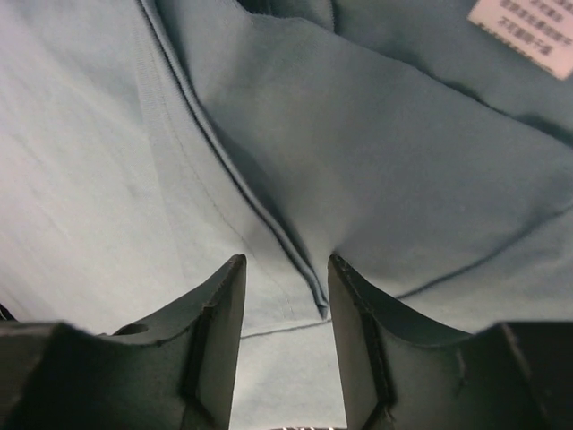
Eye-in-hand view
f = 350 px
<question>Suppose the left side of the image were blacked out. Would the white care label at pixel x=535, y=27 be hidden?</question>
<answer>no</answer>
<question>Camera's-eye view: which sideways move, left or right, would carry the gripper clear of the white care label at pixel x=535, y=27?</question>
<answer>left</answer>
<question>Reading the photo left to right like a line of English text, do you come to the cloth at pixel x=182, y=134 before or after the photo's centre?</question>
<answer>before</answer>
